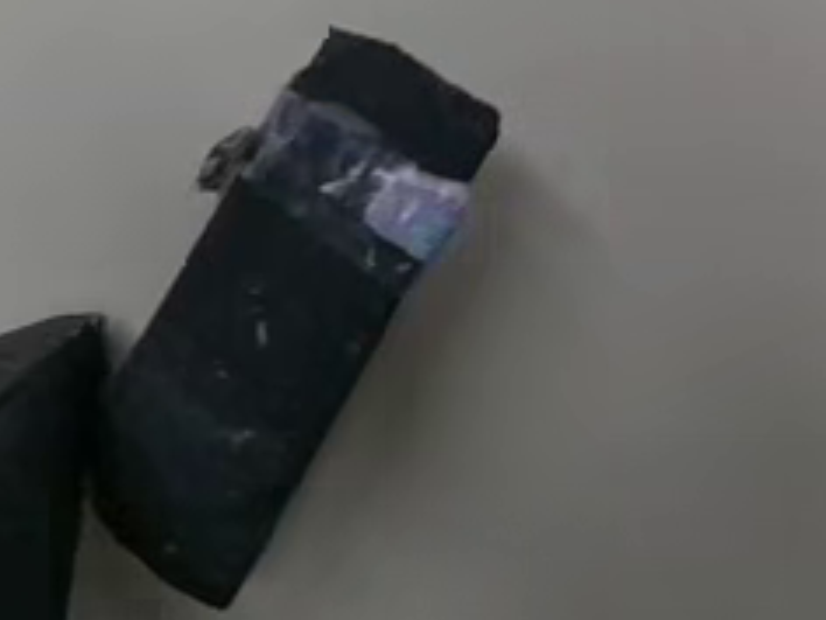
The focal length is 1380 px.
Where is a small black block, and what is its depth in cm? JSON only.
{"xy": [288, 302], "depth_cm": 9.0}
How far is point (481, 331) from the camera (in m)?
0.104
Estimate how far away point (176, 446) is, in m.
0.090
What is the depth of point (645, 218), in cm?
10.8
